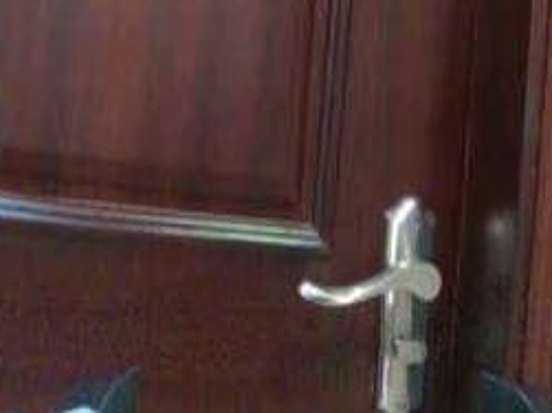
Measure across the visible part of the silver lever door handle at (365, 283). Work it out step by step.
Real span ≈ 11.2 cm
Edge pixels: (299, 289), (440, 278)
Apparent span = √((440 − 299)² + (289 − 278)²) = 141 px
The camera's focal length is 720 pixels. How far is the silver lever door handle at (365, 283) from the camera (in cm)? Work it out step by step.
Distance from the camera = focal length × real span ÷ apparent span = 720 × 11.2 ÷ 141 = 57.2 cm
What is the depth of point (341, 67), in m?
0.60
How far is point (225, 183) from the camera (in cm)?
58.3
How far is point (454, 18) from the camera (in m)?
0.61
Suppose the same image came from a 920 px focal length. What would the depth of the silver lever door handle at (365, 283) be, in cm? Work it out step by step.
Distance from the camera = focal length × real span ÷ apparent span = 920 × 11.2 ÷ 141 = 73.1 cm
